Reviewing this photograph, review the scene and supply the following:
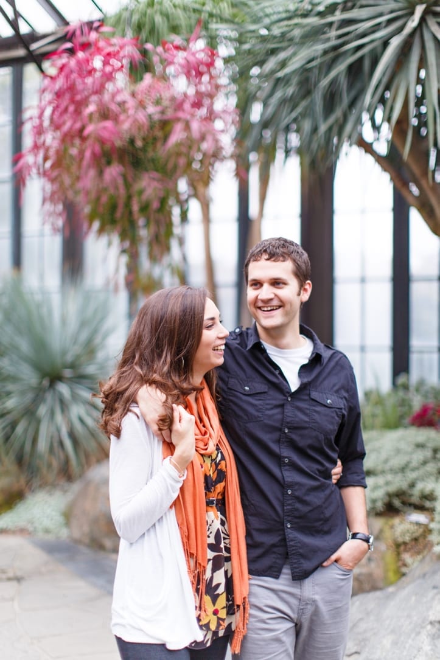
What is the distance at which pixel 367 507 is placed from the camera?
13.1ft

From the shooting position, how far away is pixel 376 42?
11.4 ft

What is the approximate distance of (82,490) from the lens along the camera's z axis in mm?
5496

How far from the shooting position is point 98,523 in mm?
5199

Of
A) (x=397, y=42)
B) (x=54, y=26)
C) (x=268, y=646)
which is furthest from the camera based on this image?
(x=54, y=26)

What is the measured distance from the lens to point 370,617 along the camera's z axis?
3.32m

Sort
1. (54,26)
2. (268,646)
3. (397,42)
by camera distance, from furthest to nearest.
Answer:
(54,26)
(397,42)
(268,646)

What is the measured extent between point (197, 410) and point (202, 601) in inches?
19.6

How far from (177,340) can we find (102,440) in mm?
4734

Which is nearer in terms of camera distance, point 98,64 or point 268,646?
point 268,646

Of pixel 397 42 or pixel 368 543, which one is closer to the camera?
pixel 368 543

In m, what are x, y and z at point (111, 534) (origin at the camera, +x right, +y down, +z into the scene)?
(-0.81, 1.53, 5.12)

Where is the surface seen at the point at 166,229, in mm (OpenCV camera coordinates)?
(-420, -787, 5375)

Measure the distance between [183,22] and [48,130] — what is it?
46.7 inches

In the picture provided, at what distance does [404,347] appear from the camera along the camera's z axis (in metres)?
6.98

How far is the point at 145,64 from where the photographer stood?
4840 mm

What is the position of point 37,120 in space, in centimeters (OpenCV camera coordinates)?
(-125, -143, 469)

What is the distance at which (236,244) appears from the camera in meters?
7.80

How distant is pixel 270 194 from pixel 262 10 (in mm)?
3241

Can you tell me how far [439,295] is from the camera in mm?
6926

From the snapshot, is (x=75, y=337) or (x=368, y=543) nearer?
(x=368, y=543)

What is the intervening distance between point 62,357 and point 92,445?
2.92ft

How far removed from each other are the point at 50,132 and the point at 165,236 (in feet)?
3.92
